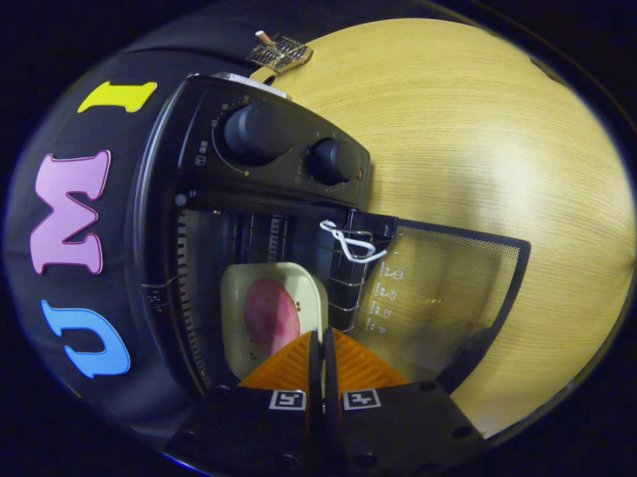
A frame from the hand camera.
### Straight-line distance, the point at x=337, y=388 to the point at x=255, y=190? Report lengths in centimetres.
About 12 cm.

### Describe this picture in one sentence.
A wide-angle view from a gripper with orange fingers shows an open black toaster oven on a wood-grain surface, with a pale dish holding something pink at its opening and colourful letters on dark fabric to the left.

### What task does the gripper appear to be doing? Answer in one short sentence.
It seems to be moving a pale dish with a pink item into or out of a toaster oven.

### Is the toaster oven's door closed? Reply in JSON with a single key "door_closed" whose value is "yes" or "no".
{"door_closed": "no"}

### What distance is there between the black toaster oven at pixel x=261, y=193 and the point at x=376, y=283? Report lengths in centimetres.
That's roughly 16 cm.

